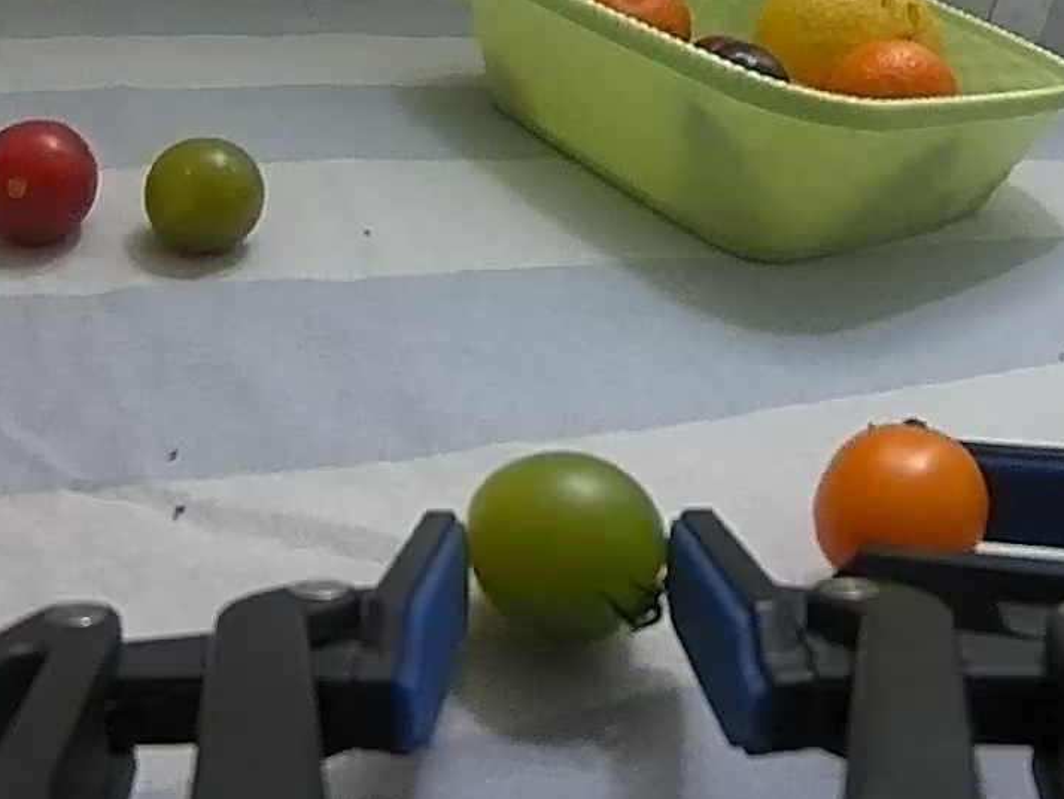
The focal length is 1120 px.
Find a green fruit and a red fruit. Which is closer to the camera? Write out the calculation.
Green fruit: at (561, 531), depth ≈ 15.8 cm
Red fruit: at (32, 181), depth ≈ 22.7 cm
Comparison: 15.8 < 22.7
Answer: green fruit
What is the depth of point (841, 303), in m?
0.291
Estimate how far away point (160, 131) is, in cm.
30.4
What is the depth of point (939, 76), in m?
0.303
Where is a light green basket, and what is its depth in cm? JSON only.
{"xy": [768, 167], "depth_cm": 27.9}
